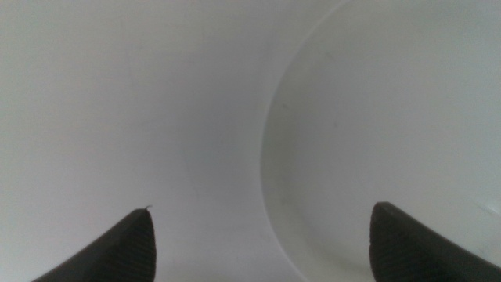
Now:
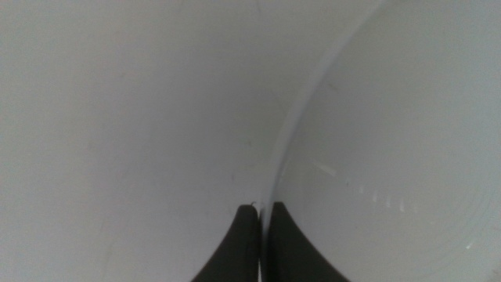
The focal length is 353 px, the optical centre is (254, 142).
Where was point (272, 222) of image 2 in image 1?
on the gripper
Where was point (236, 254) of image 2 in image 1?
on the gripper
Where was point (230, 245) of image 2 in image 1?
on the gripper
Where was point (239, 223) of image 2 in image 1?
on the gripper
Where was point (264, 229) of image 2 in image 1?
on the gripper
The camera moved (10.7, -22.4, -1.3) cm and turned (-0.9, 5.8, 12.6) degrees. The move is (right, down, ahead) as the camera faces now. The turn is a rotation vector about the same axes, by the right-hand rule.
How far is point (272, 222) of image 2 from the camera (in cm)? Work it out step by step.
Same point in image 1: it moves with the camera, so can't triangulate
Estimated depth ~ 10.1 cm
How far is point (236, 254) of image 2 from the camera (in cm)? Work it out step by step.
Same point in image 1: it moves with the camera, so can't triangulate
Estimated depth ~ 8.4 cm
